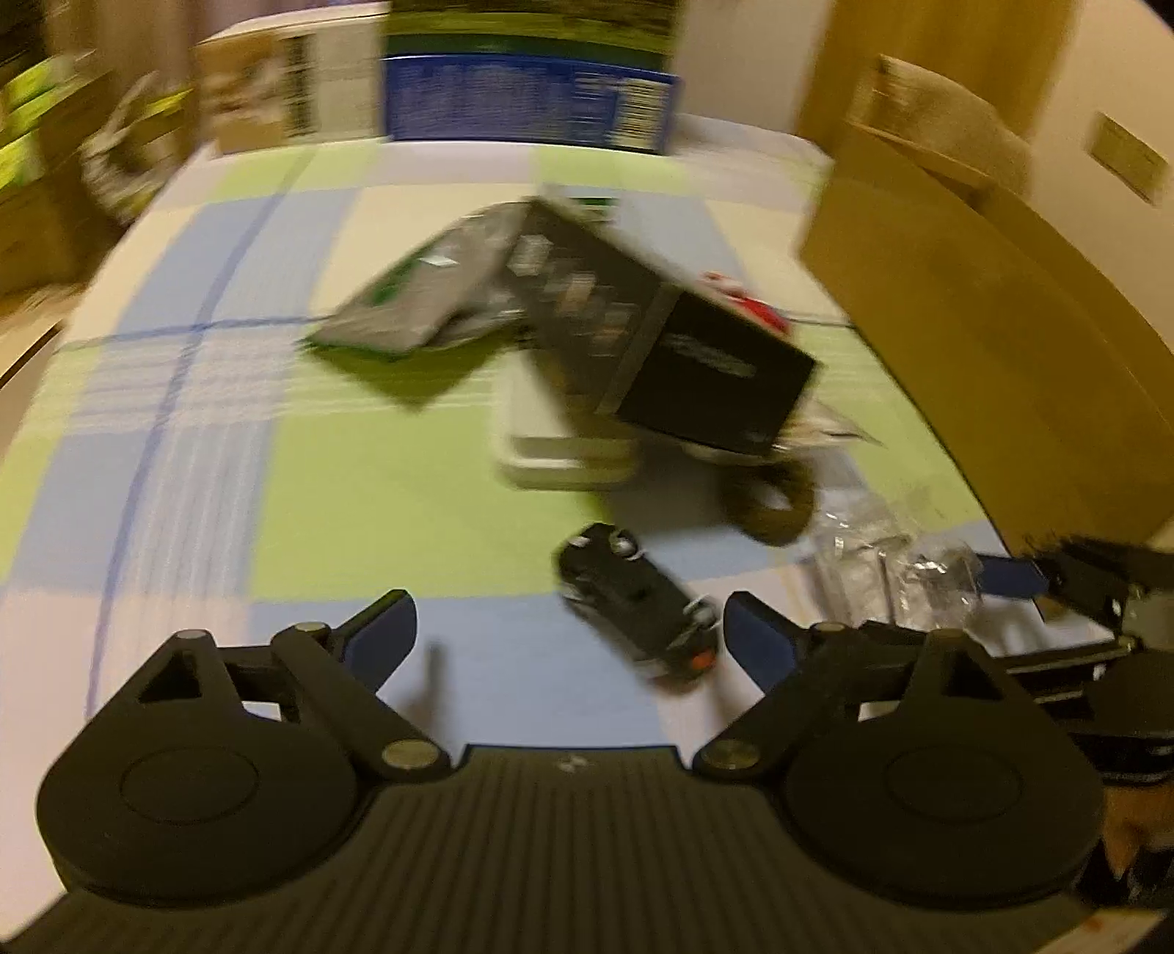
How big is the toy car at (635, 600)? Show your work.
Real size: about 6.9 cm
Edges: (570, 538), (709, 671)
Apparent size = sqrt((709 - 570)^2 + (671 - 538)^2) = 192 px
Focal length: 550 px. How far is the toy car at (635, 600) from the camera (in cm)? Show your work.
Depth = focal length * real size / apparent size = 550 * 6.9 / 192 = 19.8 cm
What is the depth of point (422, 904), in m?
0.037
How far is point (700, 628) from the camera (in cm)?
17.6
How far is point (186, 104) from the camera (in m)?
0.666
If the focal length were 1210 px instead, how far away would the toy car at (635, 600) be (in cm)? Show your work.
Depth = focal length * real size / apparent size = 1210 * 6.9 / 192 = 43.5 cm
